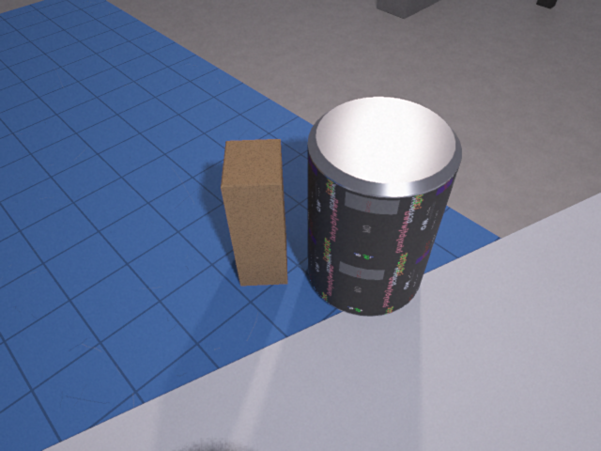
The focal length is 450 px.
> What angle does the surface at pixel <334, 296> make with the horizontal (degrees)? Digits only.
90
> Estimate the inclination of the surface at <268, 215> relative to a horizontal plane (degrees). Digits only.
90
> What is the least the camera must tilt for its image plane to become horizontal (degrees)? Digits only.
41
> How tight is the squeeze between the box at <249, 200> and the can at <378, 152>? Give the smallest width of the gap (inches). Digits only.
0.5
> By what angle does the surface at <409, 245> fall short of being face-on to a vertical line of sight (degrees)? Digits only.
90
